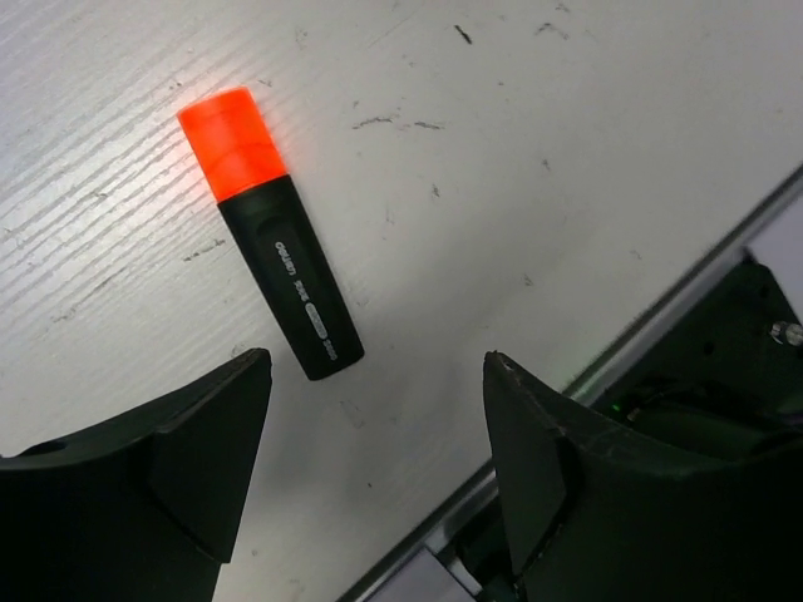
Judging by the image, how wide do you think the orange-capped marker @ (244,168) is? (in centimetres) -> about 2.5 cm
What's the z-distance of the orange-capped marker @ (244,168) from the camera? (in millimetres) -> about 165 mm
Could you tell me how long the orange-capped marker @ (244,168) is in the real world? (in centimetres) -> about 10.4 cm
